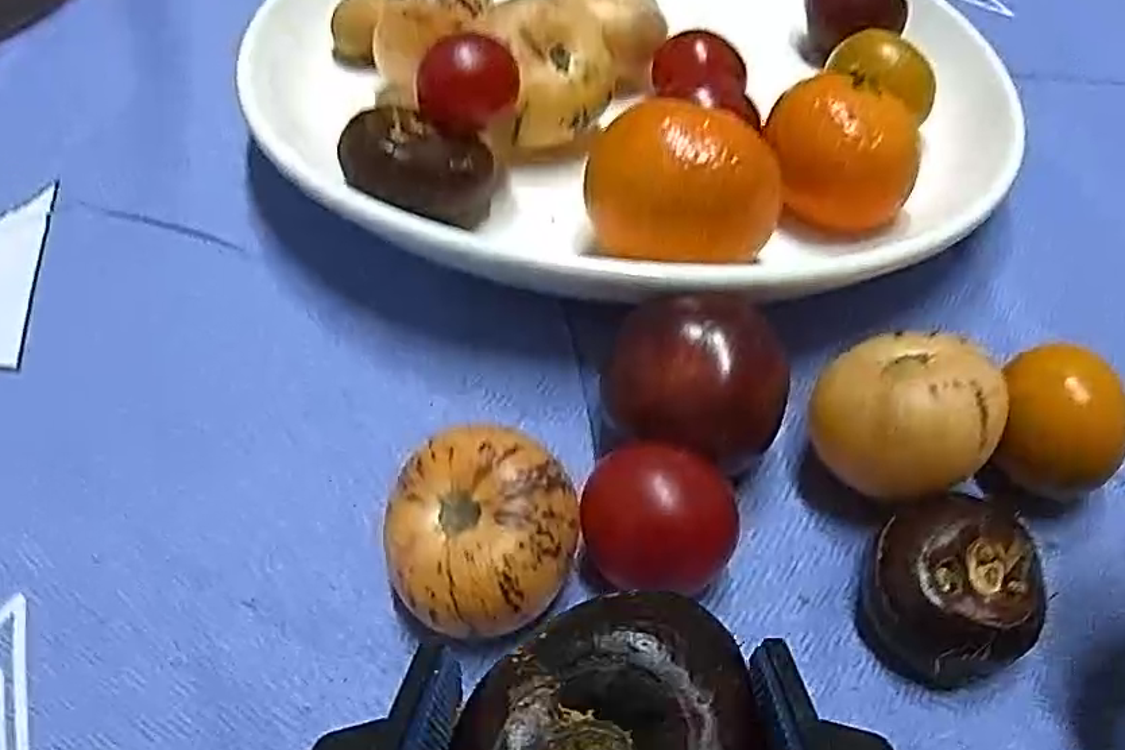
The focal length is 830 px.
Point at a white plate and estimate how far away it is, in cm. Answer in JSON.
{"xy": [988, 167], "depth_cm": 22.1}
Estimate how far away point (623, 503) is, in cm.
15.7
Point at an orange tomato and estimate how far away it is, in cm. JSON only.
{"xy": [1064, 417], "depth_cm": 16.7}
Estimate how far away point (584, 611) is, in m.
0.117
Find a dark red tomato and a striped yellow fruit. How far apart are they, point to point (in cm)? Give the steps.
Dark red tomato: at (694, 377), depth ≈ 16.5 cm
Striped yellow fruit: at (482, 528), depth ≈ 14.8 cm
Gap in the image plane ≈ 4.9 cm
Depth gap = 16.5 - 14.8 = 1.7 cm
Distance = √(gap in the image plane² + depth gap²) = √(4.9² + 1.7²) = 5.2 cm
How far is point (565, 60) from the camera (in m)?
0.214
